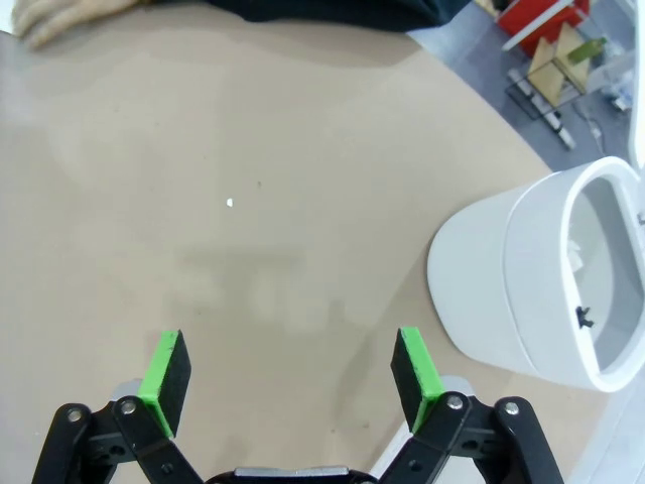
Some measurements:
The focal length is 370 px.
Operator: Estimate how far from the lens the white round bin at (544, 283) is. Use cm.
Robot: In this image, the depth of the white round bin at (544, 283) is roughly 15.7 cm.
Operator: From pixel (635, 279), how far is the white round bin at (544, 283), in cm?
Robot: Straight-line distance, pixel (635, 279) to the white round bin at (544, 283): 12.3 cm.
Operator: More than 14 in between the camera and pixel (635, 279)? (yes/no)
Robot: No
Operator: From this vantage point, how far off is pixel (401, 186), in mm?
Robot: Looking through the camera, pixel (401, 186) is about 276 mm away.
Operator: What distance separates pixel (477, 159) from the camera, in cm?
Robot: In this image, the depth of pixel (477, 159) is roughly 29.8 cm.
